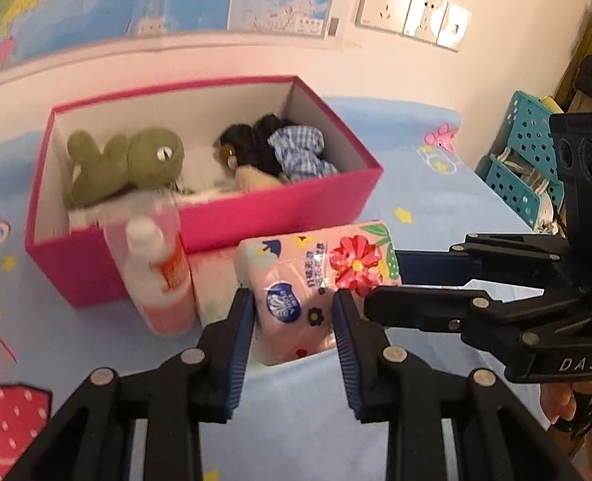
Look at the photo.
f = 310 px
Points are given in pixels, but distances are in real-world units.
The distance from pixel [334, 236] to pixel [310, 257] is 1.5 cm.
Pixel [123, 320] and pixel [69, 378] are 7.0 cm apart.
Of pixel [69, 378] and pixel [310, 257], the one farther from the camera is pixel [69, 378].
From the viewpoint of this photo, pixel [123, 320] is 21.4 cm away.
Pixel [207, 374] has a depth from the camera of 7.6 cm.
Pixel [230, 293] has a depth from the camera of 19.0 cm.
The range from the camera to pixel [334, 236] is 13.2 cm.
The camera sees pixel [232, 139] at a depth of 32.9 cm.
